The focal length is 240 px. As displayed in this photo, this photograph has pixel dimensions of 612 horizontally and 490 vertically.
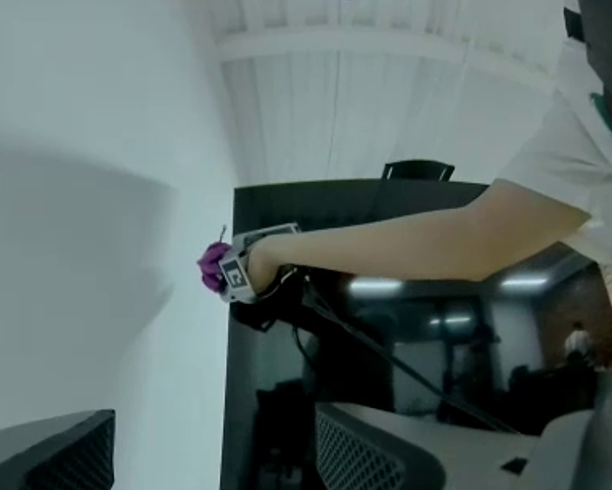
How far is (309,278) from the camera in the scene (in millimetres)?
480

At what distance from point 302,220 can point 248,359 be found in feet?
1.068

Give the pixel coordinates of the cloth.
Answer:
(214,267)

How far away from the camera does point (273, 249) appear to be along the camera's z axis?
364 mm

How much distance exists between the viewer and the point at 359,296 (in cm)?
47.1

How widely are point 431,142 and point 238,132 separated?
59.97 inches

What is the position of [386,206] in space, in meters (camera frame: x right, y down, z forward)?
(0.194, -0.094, 0.618)

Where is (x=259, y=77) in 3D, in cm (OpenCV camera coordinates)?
(-22.5, -106.3, 142.9)

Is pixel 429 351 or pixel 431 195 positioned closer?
pixel 429 351

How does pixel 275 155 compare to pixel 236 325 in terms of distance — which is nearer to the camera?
pixel 236 325

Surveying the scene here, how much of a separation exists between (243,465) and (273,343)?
220mm

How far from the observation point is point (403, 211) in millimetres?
614

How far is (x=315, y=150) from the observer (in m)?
1.983

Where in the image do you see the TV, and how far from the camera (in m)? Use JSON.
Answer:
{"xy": [273, 365], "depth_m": 0.386}

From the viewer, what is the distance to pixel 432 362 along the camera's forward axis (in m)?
0.420

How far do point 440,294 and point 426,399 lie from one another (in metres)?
0.205

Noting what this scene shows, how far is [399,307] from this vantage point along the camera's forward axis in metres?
0.469

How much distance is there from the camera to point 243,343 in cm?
40.1

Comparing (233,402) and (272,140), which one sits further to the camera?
(272,140)
